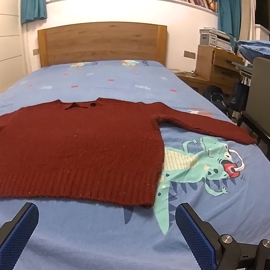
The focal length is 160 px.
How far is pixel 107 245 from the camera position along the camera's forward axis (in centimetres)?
21.5

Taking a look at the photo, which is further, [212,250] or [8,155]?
[8,155]

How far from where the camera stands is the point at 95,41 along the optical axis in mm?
1747

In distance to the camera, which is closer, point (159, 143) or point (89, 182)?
point (89, 182)

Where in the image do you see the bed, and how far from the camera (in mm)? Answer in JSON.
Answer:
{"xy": [111, 252], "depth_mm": 204}

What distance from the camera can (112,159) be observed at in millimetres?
362

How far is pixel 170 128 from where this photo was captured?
51.9cm

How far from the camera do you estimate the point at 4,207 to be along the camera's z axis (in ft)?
0.741

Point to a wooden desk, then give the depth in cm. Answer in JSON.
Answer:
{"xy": [215, 63], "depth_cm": 160.5}

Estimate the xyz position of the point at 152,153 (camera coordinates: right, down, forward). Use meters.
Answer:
(0.042, 0.042, 0.386)

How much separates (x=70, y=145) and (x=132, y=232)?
0.843 feet

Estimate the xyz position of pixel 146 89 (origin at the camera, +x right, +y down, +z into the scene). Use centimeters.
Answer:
(6.8, -25.2, 88.5)

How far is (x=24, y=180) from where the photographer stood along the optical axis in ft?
0.934

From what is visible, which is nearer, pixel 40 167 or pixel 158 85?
pixel 40 167

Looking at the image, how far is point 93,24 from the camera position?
162.2 cm

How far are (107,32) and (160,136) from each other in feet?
5.939

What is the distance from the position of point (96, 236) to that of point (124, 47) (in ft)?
6.655

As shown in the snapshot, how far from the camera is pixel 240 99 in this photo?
5.170 ft

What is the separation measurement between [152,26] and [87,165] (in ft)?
6.537
